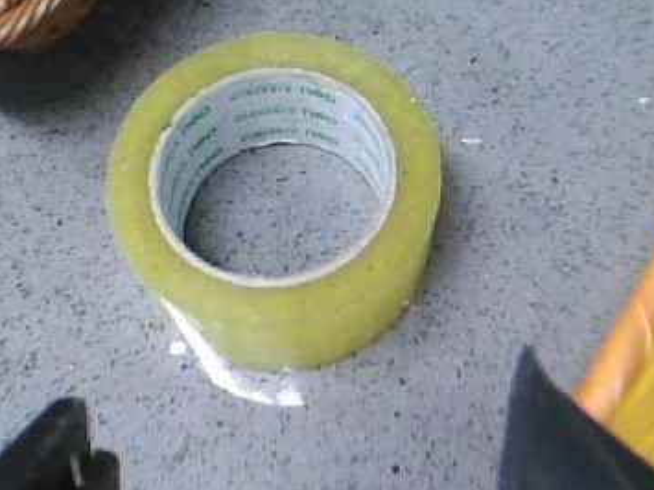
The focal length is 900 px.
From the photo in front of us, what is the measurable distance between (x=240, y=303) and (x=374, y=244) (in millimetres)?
46

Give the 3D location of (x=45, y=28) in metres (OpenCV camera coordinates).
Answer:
(-0.107, -0.082, 0.337)

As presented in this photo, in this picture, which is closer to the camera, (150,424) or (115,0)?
(150,424)

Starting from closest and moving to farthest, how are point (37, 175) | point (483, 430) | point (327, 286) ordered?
point (327, 286)
point (483, 430)
point (37, 175)

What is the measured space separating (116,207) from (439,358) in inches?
4.83

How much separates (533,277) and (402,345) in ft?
0.176

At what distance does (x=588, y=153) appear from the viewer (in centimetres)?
35.0

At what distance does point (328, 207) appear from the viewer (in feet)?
1.136

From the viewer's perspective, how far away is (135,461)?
30.9 centimetres

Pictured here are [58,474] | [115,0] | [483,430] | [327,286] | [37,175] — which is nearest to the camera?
[58,474]

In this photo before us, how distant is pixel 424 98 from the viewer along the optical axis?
0.364 m

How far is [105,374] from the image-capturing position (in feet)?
1.054

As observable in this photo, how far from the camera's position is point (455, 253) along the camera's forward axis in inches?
13.23

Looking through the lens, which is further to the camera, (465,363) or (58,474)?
(465,363)

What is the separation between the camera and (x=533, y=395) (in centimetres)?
10.9

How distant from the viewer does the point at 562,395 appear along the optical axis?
11.0cm

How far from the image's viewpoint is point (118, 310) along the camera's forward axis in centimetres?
33.1

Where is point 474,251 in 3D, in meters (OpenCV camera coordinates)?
(0.054, 0.002, 0.336)

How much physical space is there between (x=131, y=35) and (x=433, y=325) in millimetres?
176

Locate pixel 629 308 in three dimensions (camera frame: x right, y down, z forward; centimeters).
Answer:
(8.3, 1.7, 25.6)

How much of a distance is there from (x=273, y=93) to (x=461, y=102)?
82 millimetres

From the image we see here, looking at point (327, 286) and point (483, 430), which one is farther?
point (483, 430)

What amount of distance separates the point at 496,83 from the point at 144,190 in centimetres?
15.2
